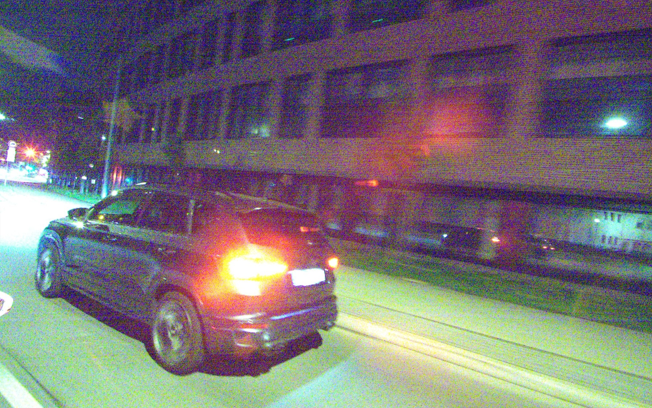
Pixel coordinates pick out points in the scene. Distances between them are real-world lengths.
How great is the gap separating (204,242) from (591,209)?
40.9 feet

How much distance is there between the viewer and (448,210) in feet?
47.9

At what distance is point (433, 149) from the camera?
1172 cm

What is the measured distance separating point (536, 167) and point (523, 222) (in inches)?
97.2

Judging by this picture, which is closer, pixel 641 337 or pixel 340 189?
pixel 641 337

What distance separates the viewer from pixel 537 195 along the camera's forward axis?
11.5 metres

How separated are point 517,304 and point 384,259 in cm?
405

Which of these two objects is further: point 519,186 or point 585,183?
point 519,186

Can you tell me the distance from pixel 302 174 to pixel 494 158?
8884mm

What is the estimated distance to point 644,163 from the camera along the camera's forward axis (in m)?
8.77

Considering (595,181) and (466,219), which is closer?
(595,181)

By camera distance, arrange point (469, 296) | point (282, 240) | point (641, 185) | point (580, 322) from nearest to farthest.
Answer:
point (282, 240) → point (580, 322) → point (469, 296) → point (641, 185)

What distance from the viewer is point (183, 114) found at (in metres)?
21.8

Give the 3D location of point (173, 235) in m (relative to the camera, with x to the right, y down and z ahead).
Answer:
(-1.56, 0.31, 3.45)

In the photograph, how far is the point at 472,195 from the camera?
41.4ft

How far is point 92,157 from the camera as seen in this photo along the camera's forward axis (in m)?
27.5

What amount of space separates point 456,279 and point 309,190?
397 inches

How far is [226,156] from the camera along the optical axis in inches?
728

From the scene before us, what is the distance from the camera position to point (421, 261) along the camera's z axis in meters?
10.9

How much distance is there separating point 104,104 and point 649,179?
43943 millimetres

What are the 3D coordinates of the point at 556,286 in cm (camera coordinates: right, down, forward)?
(620, 214, 895)

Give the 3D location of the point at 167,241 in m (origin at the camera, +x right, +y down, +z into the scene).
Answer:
(-1.44, 0.33, 3.05)

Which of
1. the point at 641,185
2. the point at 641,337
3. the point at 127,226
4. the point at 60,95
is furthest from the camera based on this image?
the point at 60,95
